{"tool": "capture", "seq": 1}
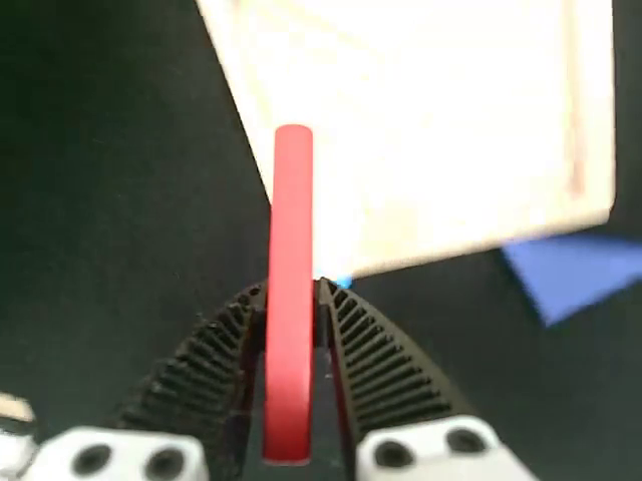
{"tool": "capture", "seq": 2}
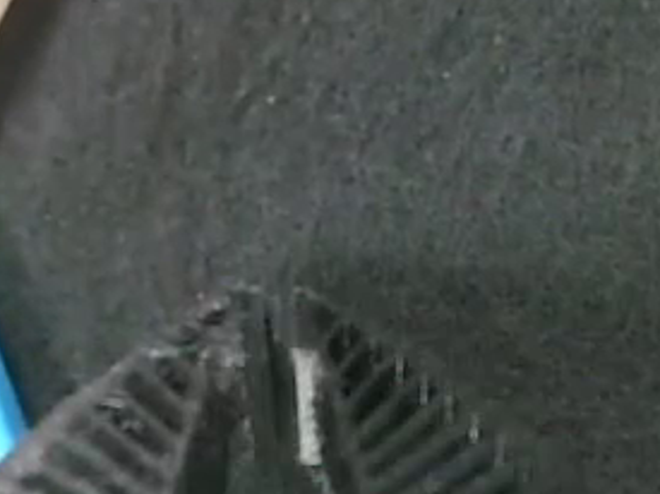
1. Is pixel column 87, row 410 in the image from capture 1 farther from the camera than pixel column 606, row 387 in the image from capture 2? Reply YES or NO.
YES
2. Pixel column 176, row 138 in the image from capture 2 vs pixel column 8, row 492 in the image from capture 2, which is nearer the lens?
pixel column 8, row 492 in the image from capture 2
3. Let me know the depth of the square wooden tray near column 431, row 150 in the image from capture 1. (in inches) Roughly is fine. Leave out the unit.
7
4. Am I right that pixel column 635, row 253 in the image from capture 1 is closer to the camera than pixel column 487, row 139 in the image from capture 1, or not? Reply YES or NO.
NO
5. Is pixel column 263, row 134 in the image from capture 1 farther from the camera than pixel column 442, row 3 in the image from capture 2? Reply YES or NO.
YES
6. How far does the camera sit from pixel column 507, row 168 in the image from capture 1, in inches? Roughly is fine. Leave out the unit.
7
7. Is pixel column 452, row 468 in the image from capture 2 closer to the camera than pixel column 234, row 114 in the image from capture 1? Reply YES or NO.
YES
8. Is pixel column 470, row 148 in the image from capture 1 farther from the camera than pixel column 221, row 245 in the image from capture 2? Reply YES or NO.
YES
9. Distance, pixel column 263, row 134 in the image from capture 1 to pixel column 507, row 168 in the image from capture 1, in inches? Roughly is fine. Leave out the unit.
4
